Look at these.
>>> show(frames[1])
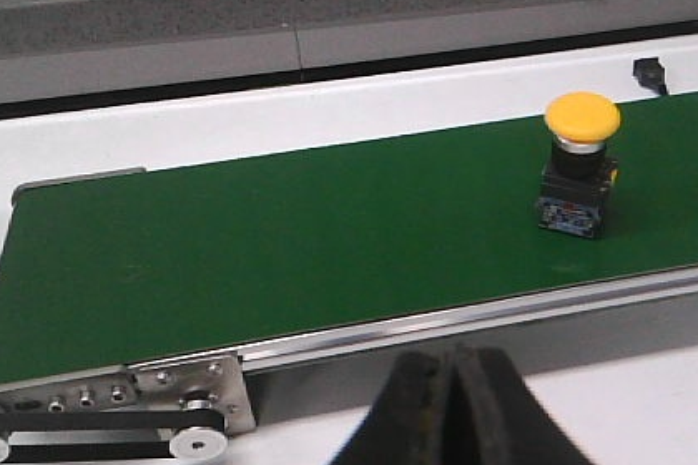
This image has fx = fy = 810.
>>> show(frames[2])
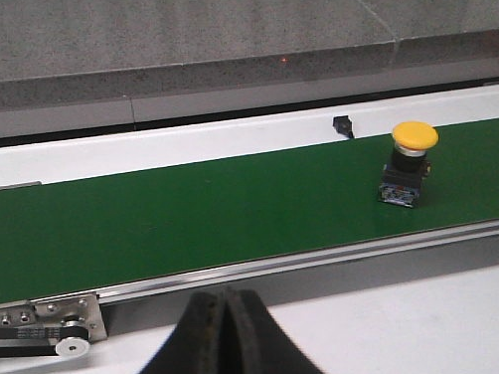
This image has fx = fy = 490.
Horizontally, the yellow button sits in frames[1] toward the right.
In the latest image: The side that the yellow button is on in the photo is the right.
